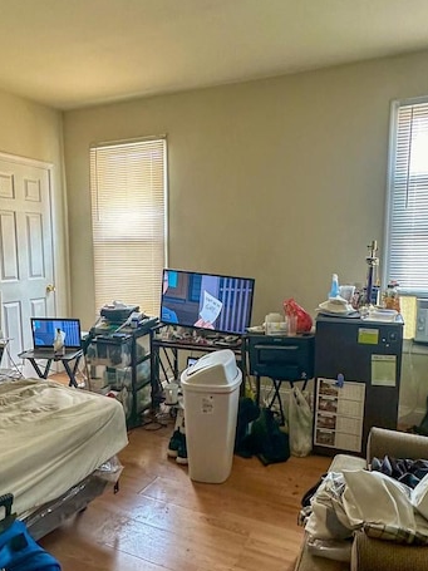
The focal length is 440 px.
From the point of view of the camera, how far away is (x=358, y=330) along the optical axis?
275 cm

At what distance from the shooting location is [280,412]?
3.10 m

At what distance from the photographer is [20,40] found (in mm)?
2973

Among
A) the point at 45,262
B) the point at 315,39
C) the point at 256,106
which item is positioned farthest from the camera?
the point at 45,262

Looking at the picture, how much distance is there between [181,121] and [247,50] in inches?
38.6

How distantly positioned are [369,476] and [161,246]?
124 inches

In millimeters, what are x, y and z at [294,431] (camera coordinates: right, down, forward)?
(536, 993, 2947)

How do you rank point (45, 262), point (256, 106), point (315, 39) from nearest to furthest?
point (315, 39) → point (256, 106) → point (45, 262)

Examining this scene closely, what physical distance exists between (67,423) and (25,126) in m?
3.30

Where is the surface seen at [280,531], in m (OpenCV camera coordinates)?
(0.32, 1.21, 2.10)

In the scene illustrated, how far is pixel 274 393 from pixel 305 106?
2.24 metres

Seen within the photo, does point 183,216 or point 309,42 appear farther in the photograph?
point 183,216

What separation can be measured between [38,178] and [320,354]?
3174 mm

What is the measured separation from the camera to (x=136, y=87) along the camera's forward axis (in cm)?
389

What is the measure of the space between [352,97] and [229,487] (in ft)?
9.50

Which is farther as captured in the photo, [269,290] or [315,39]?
[269,290]

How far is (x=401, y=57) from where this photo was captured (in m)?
3.30

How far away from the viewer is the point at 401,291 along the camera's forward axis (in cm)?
337

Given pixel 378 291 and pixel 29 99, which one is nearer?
pixel 378 291

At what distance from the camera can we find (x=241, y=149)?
3.78m

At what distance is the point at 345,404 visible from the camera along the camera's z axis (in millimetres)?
2808

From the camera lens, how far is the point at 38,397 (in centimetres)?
202

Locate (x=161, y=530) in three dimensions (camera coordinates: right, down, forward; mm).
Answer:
(-261, 1199, 2070)
